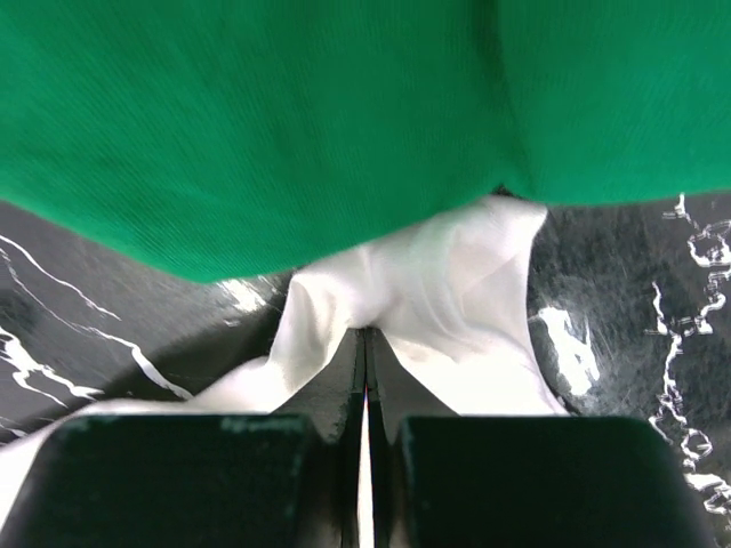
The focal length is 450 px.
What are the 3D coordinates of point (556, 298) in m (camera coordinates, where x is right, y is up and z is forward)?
(0.059, -0.006, 0.141)

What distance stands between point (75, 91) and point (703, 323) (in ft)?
0.58

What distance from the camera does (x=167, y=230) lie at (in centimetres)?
7.7

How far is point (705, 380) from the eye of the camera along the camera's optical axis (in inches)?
6.55

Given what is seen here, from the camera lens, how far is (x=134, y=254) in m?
0.08

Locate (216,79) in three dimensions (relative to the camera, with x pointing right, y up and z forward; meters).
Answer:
(-0.020, 0.025, 0.056)

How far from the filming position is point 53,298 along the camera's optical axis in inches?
5.80

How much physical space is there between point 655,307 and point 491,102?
10.9cm

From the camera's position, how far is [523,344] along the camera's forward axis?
0.15m

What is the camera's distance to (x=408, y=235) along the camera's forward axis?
131 mm

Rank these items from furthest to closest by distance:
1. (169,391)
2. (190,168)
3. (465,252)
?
(169,391)
(465,252)
(190,168)

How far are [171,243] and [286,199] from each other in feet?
0.07

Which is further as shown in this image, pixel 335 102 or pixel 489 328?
pixel 489 328

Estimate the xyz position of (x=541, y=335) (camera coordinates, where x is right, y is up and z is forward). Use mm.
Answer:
(59, -19, 152)

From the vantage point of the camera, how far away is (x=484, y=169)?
0.271ft

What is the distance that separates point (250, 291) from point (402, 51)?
9.9cm

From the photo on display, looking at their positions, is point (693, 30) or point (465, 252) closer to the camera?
point (693, 30)

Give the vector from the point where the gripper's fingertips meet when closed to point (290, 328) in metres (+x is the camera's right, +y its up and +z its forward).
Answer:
(-0.025, 0.003, 0.001)

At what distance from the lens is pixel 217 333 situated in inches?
6.17

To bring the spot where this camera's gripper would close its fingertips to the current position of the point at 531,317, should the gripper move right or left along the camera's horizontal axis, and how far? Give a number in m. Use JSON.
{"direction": "right", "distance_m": 0.055}

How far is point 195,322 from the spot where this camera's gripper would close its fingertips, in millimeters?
58

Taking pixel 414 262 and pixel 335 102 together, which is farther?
pixel 414 262

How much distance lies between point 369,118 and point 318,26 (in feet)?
0.06

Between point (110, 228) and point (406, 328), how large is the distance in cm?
9.6

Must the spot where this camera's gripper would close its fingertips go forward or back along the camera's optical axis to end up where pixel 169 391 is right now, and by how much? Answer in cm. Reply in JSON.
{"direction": "forward", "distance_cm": 3.1}

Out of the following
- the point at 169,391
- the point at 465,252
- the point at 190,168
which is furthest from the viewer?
the point at 169,391

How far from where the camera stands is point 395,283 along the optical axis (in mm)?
137
